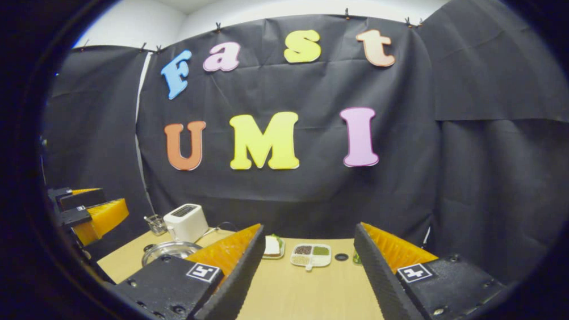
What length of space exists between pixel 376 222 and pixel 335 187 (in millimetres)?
324

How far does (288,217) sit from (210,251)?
34.76 inches

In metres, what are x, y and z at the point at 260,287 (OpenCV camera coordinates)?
(-0.102, 0.499, 0.485)

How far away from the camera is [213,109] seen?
3.054 feet

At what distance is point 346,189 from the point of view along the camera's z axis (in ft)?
2.809

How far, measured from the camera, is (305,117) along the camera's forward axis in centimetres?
88.1

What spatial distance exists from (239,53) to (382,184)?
45.94 inches

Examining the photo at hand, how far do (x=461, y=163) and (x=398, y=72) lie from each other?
1.989 ft

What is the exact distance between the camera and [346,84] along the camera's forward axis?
80.5cm

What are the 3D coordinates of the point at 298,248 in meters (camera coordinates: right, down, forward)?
(0.050, 0.431, 0.700)

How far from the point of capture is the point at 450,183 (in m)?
0.600

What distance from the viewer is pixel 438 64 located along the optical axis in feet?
1.870

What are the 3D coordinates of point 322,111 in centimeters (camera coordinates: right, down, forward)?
(18.5, -27.3, 85.7)

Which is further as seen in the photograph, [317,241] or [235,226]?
[235,226]

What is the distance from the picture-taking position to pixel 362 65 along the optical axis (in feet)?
2.520

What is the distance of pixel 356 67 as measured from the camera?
77.7 cm

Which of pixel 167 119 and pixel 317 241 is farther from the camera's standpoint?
pixel 167 119

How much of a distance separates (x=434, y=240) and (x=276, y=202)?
92.9 cm

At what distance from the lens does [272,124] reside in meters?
0.921

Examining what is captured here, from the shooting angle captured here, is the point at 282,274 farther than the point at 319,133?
No

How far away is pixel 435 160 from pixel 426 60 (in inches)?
25.80
